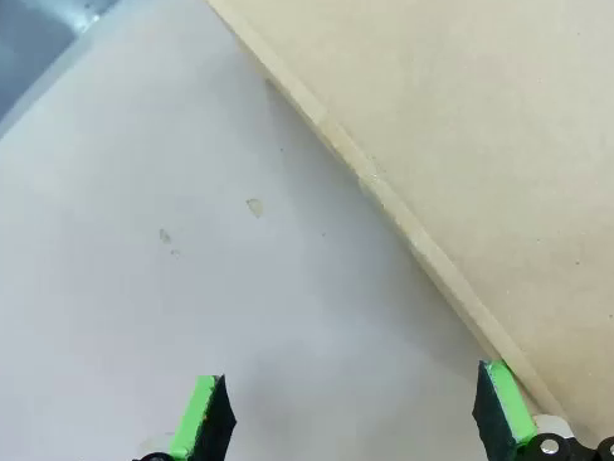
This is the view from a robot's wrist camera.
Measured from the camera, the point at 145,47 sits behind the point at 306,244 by 4.6 cm.
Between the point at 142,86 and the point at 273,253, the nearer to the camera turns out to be the point at 273,253.
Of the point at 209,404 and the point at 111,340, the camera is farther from the point at 111,340.
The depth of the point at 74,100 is 30.1 cm.
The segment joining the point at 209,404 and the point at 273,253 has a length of 13.3 cm.
